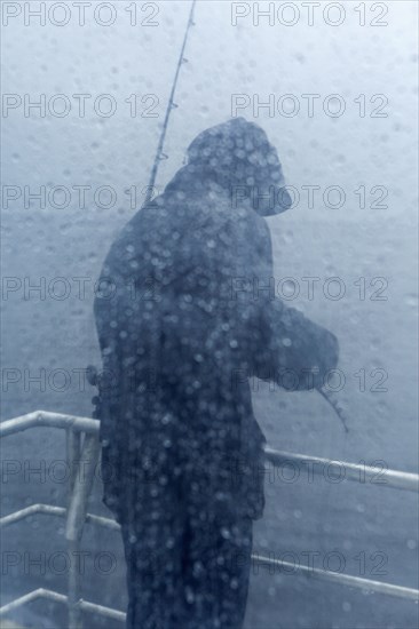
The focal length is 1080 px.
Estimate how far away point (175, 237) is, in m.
2.513
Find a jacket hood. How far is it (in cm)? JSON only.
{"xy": [242, 165], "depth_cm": 266.4}
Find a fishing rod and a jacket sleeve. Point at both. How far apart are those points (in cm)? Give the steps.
Fishing rod: pixel (334, 406), depth ≈ 275.7 cm
Jacket sleeve: pixel (291, 341), depth ≈ 249.9 cm
Difference across the image ≈ 21.8 cm
Depth difference = 275.7 - 249.9 = 25.8 cm
Total distance = √(difference across the image² + depth difference²) = √(21.8² + 25.8²) = 33.8 cm
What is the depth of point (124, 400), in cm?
251.7
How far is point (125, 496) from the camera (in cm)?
259.3
